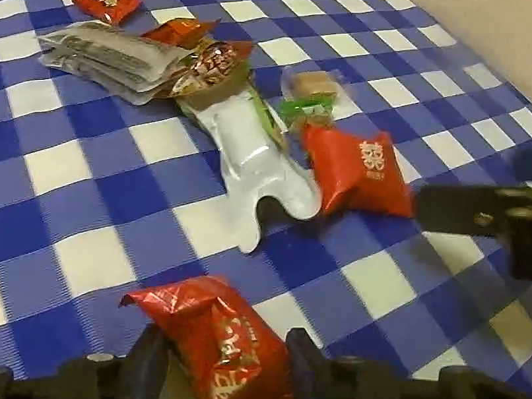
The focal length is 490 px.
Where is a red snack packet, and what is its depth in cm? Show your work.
Pixel: (235, 359)
Endpoints: (188, 368), (258, 317)
Apparent size = √((258 − 188)² + (368 − 317)²) = 87 px
Physical size ≈ 2.5 cm
Depth = focal length × physical size ÷ apparent size = 490 × 2.5 ÷ 87 = 14.1 cm
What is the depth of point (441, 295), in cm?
21.3
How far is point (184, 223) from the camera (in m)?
0.214
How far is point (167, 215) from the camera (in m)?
0.216
